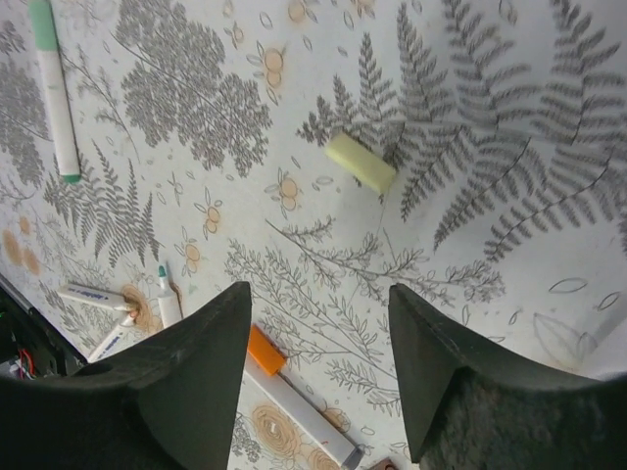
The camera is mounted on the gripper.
How far off is point 313,446 from point 536,67 (inches)?

9.1 inches

Depth of point 481,269 from the viewer (inches)?

The camera is 6.6 inches from point 481,269.

Is point 313,446 less than 5.9 inches out from the lens?

no

Identify whichever of point 536,67 and point 73,192 lies farther from the camera.

Point 73,192 is farther.

Guess how far point 414,224 is from the lens. Report lengths in inches.

About 7.1 inches from the camera.

